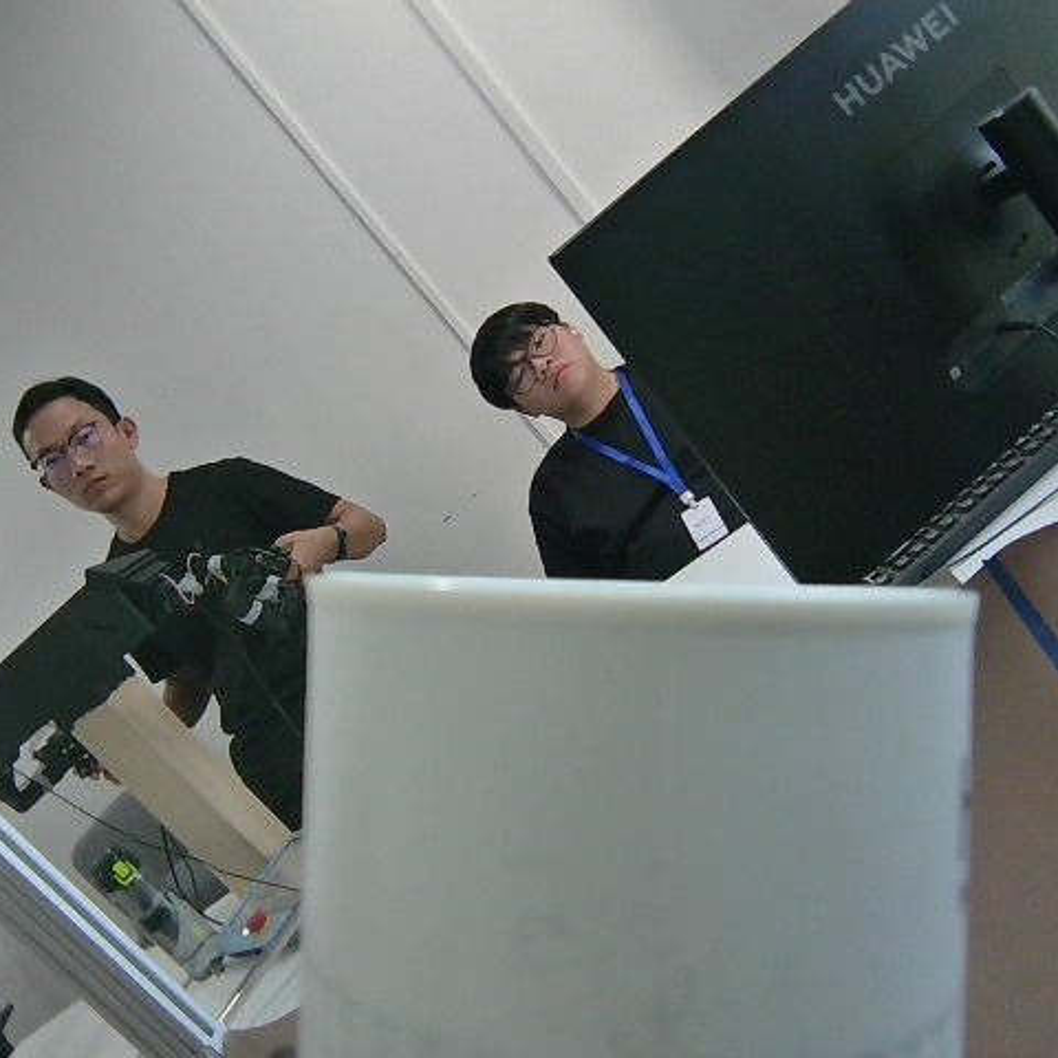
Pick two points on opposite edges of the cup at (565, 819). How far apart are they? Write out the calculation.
Physical size ≈ 7.3 cm
Edge pixels: (307, 814), (966, 828)
Size in the image = sqrt((966 - 307)^2 + (828 - 814)^2) = 659 px
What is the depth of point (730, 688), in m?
0.096
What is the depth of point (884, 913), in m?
0.103
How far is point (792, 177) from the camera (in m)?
0.685
